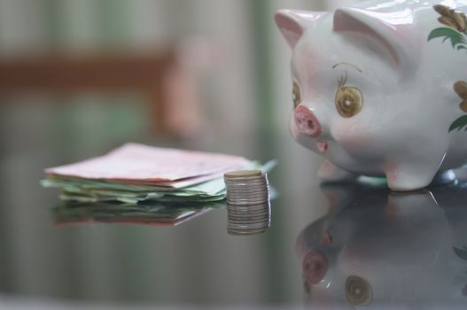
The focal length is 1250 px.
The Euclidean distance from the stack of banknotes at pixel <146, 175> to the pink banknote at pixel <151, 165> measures five centimetres.
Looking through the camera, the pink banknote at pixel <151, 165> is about seventy-five centimetres away.
